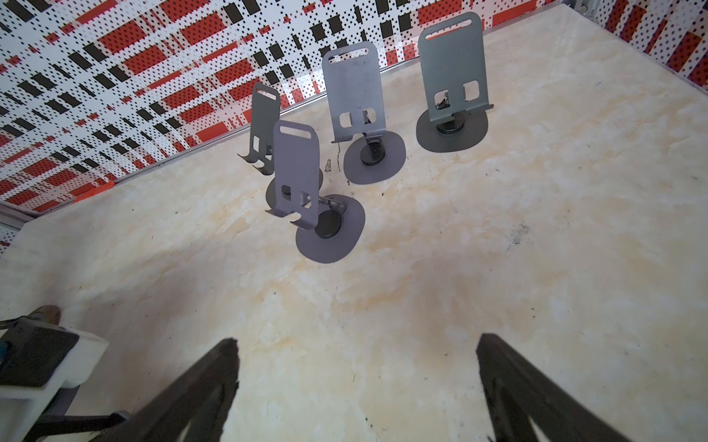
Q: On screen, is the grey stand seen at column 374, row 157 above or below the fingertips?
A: Above.
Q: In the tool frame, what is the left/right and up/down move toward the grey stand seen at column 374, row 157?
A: 2.4 cm right / 0.8 cm up.
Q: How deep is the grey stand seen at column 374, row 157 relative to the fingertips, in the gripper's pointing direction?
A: About 24.9 cm.
